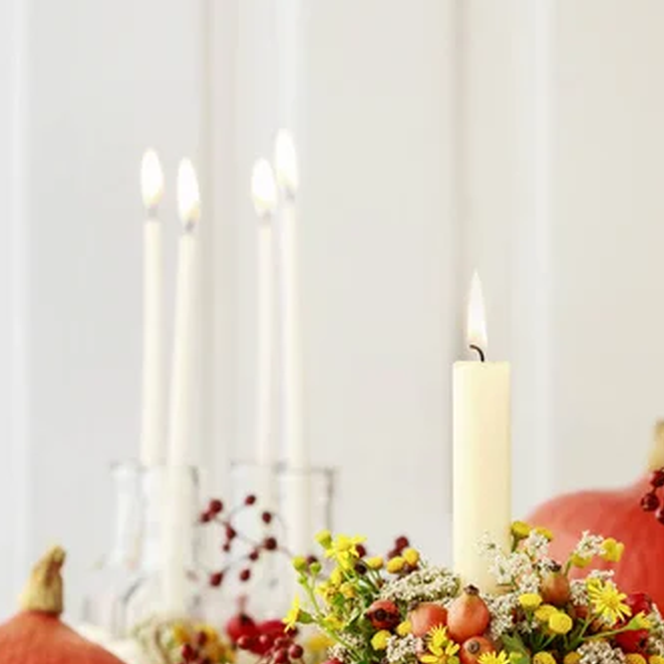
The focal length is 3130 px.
Which is the more faraway one, the lit white candle at [183, 404] or the spot at pixel [558, 388]? -> The spot at pixel [558, 388] is the farther one.
I'd like to know the distance between the lit white candle at [183, 404] and the spot at pixel [494, 115]. -> Roughly 0.61 metres in a straight line.
Distance of the spot at pixel [584, 111] from the lens? -> It's 2.07 metres away.
What's the z-distance of the spot at pixel [572, 77] from the camera? -> Looks like 2.07 metres.
Determine whether the spot at pixel [494, 115] is located at a distance greater than 1 metre from the camera. (yes/no) -> Yes
